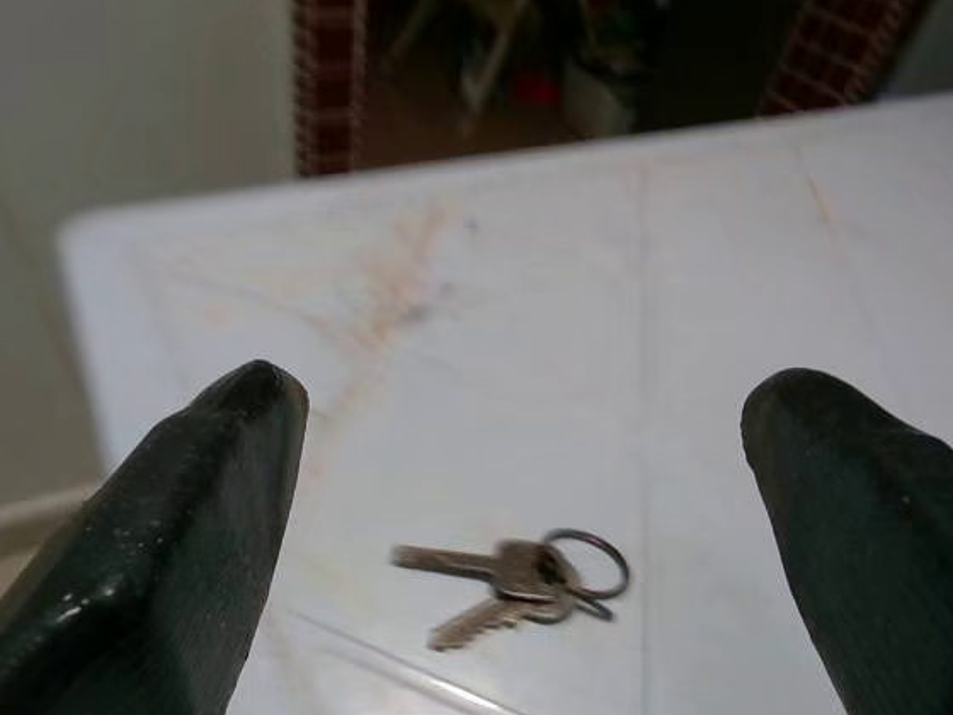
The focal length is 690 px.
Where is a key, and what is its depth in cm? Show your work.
Pixel: (499, 612)
Opposite edges: (431, 634), (569, 597)
Size in pixels = √((569 − 431)² + (634 − 597)²) = 143 px
True size ≈ 4.3 cm
Distance from the camera = focal length × true size ÷ size in pixels = 690 × 4.3 ÷ 143 = 20.7 cm
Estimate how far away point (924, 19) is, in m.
1.09
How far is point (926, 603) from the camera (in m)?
0.06
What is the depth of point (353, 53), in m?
0.71
